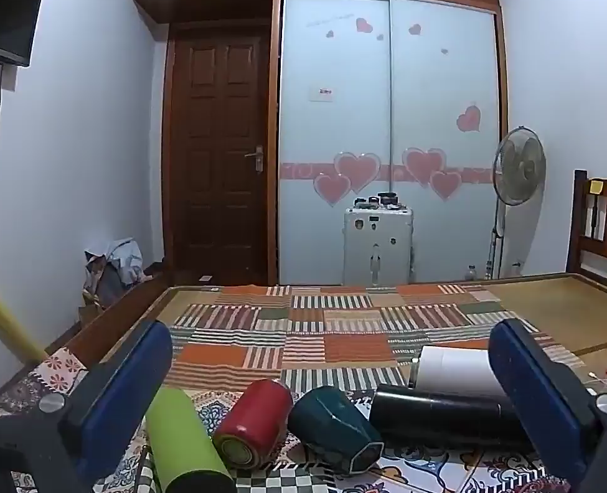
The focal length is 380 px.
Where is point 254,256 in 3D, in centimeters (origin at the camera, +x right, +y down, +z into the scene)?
(-38.2, 7.7, 299.9)

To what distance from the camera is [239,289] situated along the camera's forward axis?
5.044ft

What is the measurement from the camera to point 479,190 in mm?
2327

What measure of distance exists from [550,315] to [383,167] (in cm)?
144.3

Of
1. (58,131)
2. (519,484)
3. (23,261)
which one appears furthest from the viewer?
(58,131)

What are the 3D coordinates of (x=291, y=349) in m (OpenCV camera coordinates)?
(-0.035, 0.287, 1.041)

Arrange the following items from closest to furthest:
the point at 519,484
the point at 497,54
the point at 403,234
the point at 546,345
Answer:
the point at 519,484 < the point at 546,345 < the point at 403,234 < the point at 497,54

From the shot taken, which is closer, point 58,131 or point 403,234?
point 58,131

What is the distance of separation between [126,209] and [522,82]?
2.775m

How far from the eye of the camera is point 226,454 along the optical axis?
34.8 cm

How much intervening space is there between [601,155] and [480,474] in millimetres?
1712

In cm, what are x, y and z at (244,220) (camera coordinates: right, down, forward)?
(-45.5, -20.2, 295.1)

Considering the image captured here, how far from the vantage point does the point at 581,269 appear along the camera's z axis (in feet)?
5.063

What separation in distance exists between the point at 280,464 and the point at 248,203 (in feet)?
8.706

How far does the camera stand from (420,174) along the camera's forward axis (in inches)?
91.11

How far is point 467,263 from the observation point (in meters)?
2.418

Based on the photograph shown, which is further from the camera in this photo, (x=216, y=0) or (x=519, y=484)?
(x=216, y=0)

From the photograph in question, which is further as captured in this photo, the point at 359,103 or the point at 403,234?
the point at 359,103

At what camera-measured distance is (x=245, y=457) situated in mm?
342

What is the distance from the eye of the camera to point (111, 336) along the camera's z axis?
0.957 m

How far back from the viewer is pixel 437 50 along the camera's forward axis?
84.36 inches

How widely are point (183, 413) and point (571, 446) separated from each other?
38.1cm

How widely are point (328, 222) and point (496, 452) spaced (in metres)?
2.074
